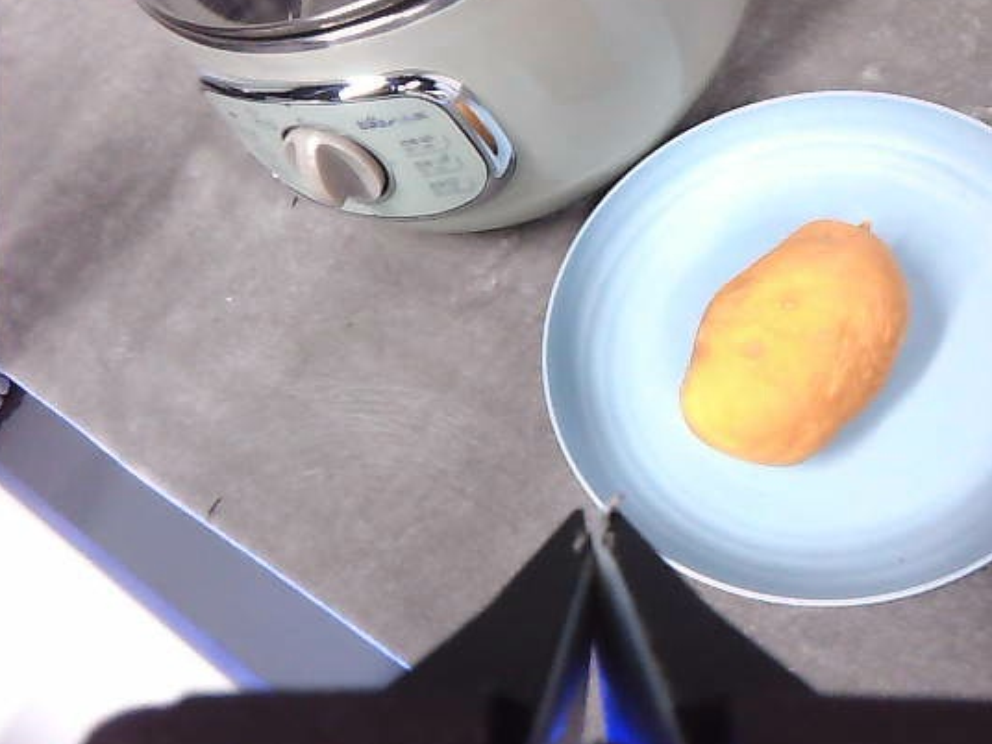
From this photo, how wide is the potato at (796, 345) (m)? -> About 0.060 meters.
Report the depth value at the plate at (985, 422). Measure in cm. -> I'd estimate 29.3 centimeters.
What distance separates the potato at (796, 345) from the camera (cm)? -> It's about 26.6 centimeters away.
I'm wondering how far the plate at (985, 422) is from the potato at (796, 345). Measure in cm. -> Roughly 8.1 centimeters in a straight line.
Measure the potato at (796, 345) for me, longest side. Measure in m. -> I'd say 0.090 meters.
